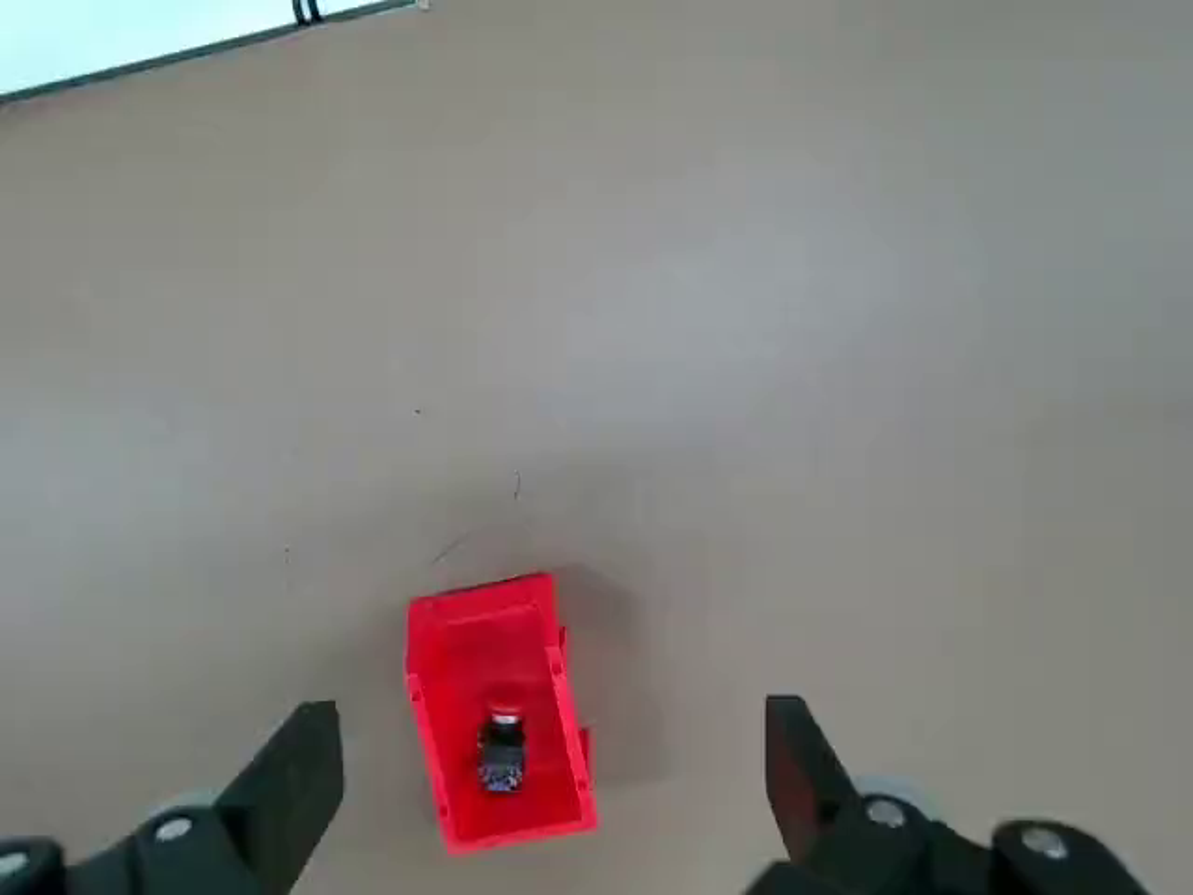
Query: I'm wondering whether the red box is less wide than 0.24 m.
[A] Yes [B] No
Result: A
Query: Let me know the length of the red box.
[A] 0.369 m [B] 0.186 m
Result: B
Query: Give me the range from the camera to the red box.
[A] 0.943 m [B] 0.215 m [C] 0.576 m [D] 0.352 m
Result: C
